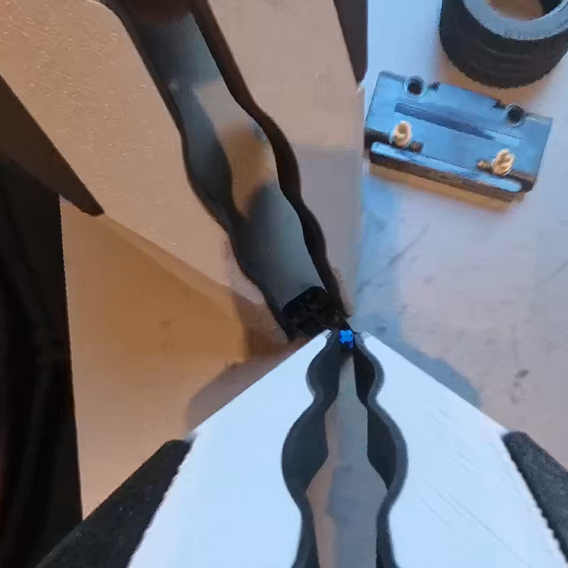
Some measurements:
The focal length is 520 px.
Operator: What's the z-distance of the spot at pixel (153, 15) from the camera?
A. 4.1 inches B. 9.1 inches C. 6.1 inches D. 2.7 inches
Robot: C.
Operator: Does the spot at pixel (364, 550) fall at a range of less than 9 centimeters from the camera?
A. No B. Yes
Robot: A.
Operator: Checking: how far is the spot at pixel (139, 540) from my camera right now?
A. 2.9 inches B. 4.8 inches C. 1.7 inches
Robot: A.
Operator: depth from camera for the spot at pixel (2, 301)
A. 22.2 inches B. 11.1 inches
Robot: B.
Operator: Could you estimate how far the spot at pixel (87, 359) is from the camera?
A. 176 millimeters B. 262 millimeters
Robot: A.
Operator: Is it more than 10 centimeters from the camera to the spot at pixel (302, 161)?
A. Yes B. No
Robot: A.
